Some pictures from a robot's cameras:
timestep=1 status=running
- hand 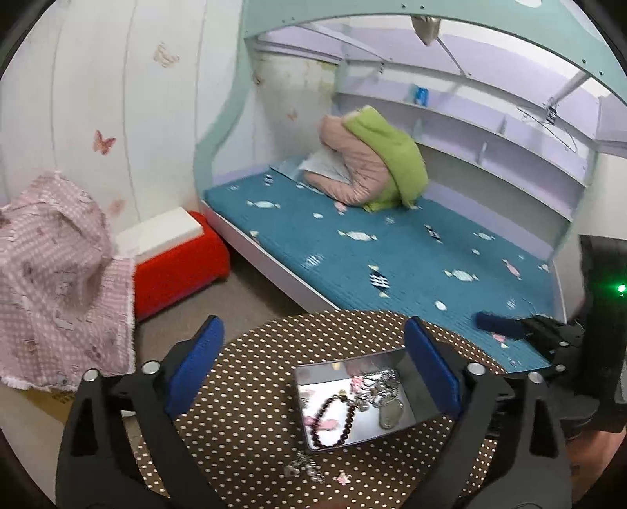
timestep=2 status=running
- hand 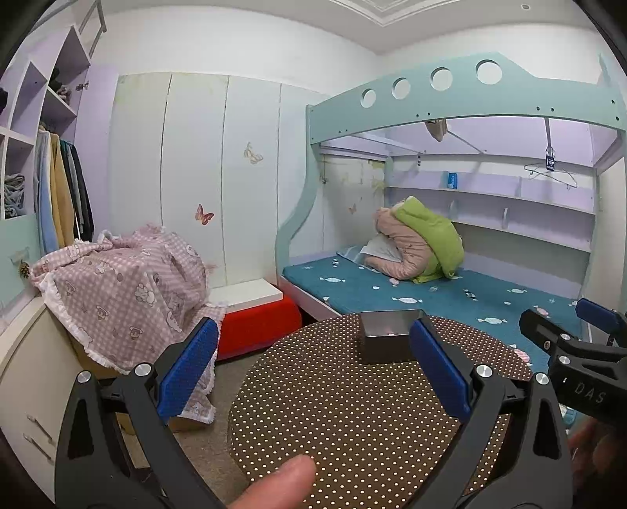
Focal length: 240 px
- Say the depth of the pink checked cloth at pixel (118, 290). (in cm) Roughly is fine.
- About 56 centimeters.
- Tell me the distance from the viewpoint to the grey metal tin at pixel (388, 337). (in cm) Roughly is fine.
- About 39 centimeters.
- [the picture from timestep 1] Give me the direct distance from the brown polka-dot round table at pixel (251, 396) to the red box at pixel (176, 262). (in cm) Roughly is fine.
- About 95 centimeters.
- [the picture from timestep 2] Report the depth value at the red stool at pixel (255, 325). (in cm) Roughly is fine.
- About 134 centimeters.
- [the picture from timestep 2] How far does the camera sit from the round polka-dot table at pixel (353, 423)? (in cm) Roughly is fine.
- About 28 centimeters.
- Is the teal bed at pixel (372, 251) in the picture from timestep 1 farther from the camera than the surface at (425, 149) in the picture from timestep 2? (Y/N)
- N.
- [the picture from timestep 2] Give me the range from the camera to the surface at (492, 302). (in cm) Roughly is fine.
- About 111 centimeters.
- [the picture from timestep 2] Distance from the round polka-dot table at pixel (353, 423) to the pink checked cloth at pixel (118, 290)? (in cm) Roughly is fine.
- About 74 centimeters.
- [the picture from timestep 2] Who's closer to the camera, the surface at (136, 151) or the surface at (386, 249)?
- The surface at (136, 151).
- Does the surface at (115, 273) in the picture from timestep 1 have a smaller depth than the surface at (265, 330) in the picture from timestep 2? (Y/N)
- Y.
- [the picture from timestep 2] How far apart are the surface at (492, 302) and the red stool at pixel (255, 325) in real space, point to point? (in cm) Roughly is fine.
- About 142 centimeters.
